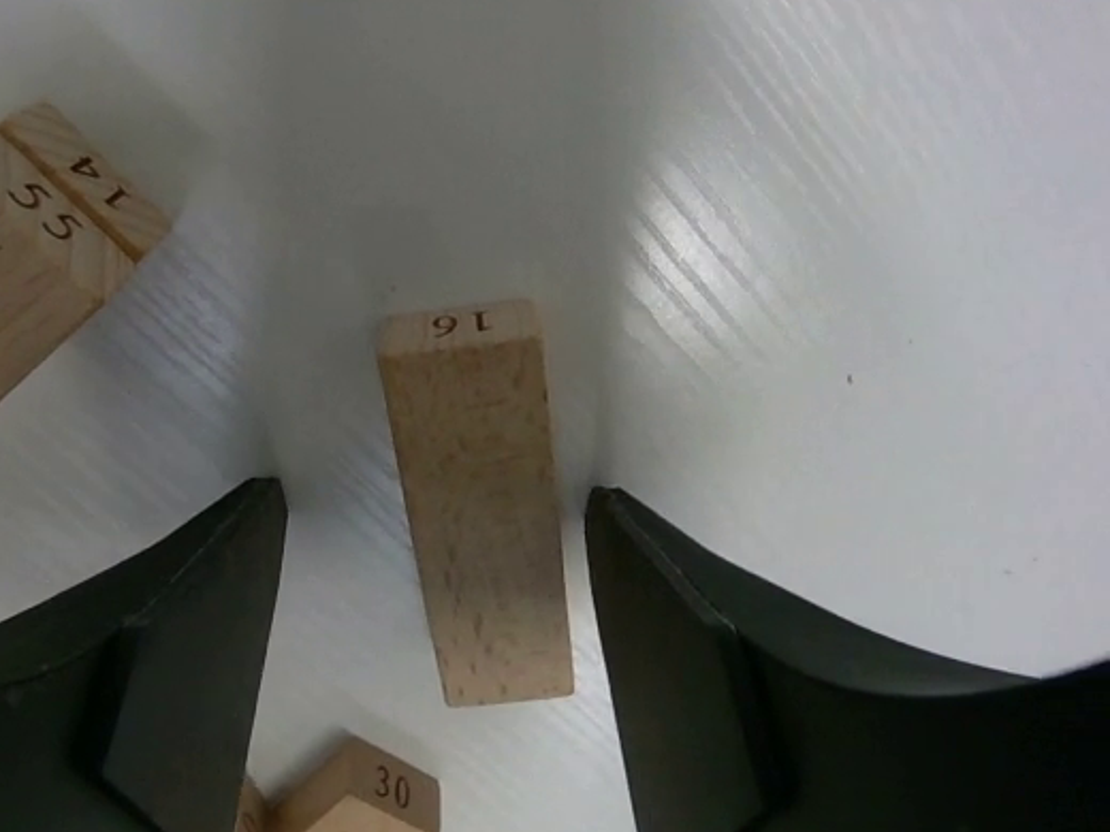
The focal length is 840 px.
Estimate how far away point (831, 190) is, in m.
0.12
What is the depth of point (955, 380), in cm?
14.0
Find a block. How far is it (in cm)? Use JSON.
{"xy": [462, 372], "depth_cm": 12.2}
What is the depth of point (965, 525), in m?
0.15
